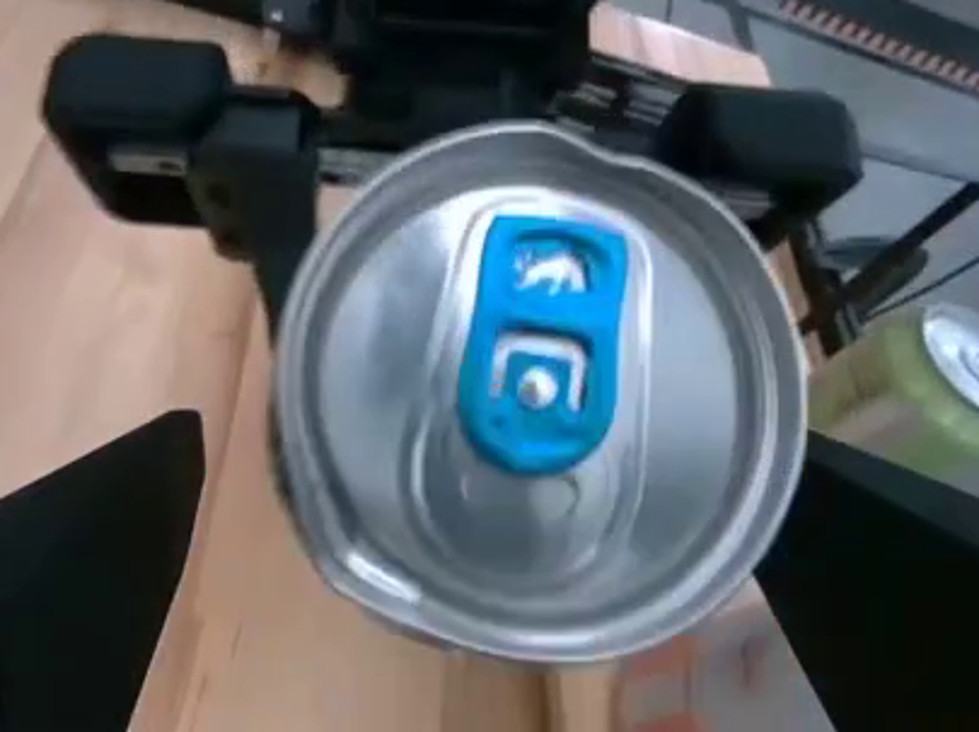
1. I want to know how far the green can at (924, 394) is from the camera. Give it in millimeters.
Approximately 303mm.
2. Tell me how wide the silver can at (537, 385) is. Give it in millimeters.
The silver can at (537, 385): about 54mm.
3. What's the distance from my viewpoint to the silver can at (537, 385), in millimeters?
Approximately 74mm.
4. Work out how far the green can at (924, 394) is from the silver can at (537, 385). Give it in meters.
Estimated: 0.300m.
